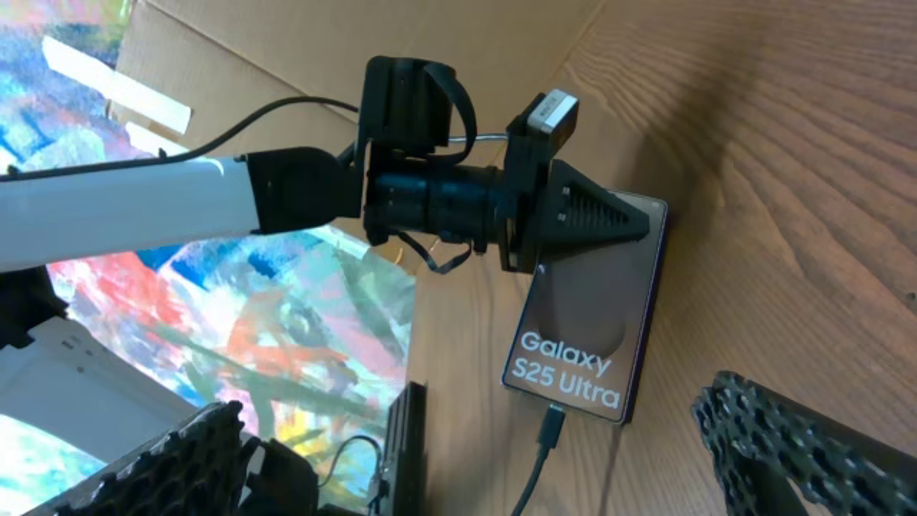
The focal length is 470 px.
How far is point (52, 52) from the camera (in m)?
0.751
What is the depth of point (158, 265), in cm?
97.4
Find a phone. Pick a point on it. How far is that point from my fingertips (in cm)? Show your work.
Where the fingertips would meet: pixel (453, 426), depth: about 9.5 cm
Phone: pixel (575, 360), depth: about 30.1 cm
Forward = object depth - fingertip depth = 30.1 - 9.5 = 20.6 cm
Right of the fingertips: about 7.8 cm
Down from the fingertips: about 3.3 cm
Distance = sqrt(forward^2 + right^2 + down^2) = sqrt(20.6^2 + 7.8^2 + 3.3^2) = 22.3 cm
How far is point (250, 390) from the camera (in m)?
1.151
